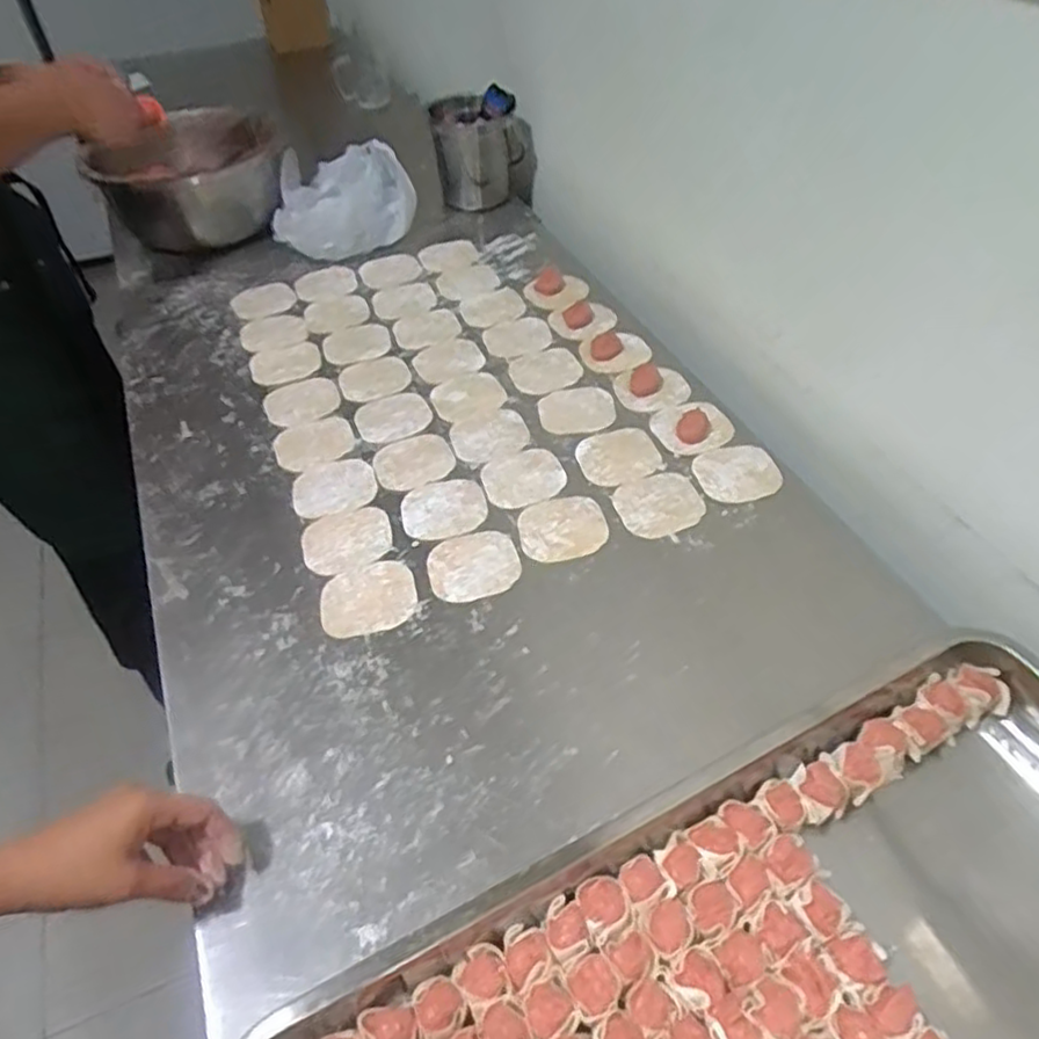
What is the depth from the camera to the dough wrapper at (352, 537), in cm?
73.2
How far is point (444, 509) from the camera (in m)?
0.75
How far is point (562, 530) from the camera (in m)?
0.73
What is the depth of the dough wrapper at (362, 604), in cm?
68.1
